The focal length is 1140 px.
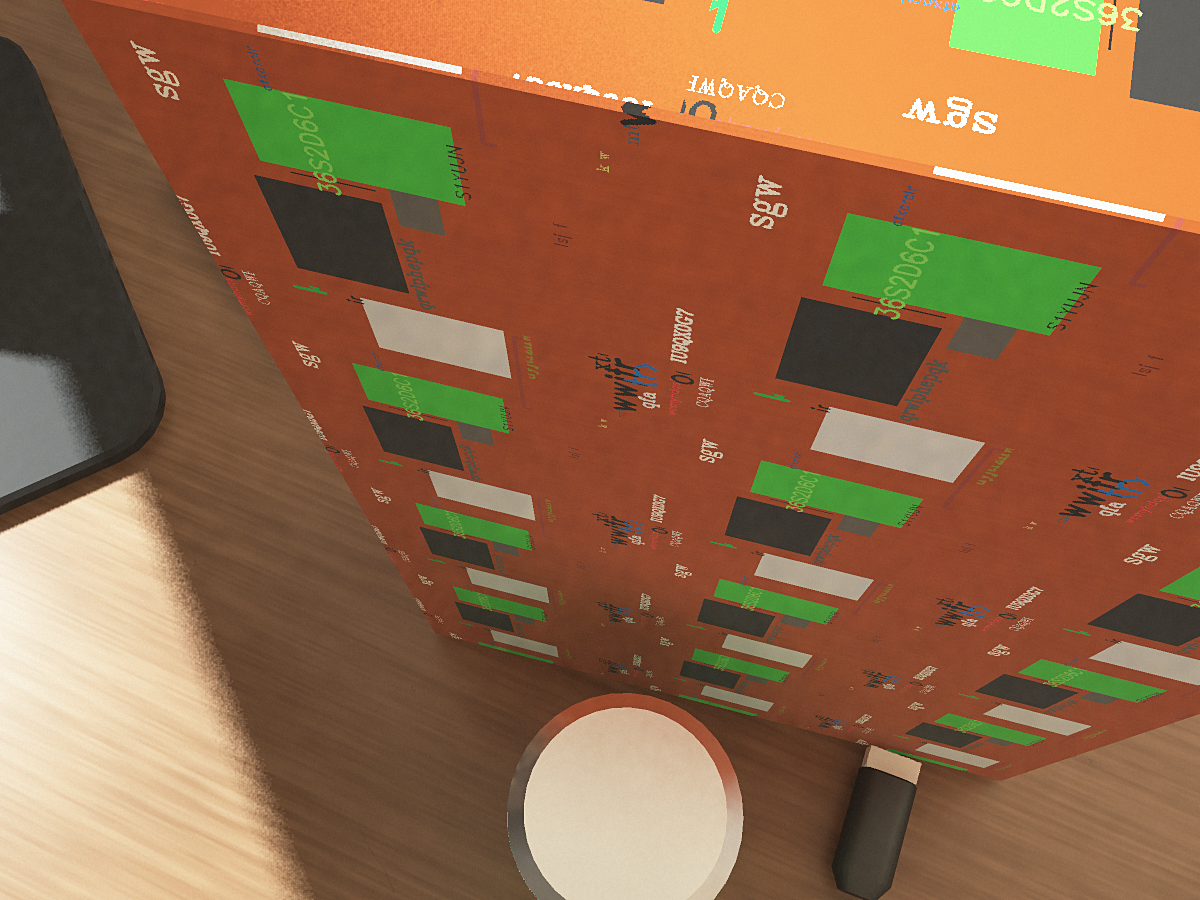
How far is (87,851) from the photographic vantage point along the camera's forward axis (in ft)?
1.229

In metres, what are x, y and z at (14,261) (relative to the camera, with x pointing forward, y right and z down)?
(0.449, -0.231, -0.074)

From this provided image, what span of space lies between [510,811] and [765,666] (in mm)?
96

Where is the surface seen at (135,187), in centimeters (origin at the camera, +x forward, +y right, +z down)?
(47.4, -19.4, -10.9)

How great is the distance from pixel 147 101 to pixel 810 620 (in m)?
0.185

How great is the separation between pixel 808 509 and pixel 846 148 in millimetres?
99

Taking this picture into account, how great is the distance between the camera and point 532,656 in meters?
0.394

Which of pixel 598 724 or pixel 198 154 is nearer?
pixel 198 154

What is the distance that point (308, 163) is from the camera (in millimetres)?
141

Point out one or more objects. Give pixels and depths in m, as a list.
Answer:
- plug (875, 824): 0.365 m

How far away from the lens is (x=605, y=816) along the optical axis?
0.251 meters

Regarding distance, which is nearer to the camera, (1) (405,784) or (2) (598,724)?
(2) (598,724)

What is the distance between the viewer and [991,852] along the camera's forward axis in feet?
1.227

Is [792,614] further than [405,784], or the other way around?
[405,784]

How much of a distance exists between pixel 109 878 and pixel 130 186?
0.272 meters

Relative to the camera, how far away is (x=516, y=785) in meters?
0.256

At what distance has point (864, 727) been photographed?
1.182 feet

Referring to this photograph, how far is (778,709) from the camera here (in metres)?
0.369
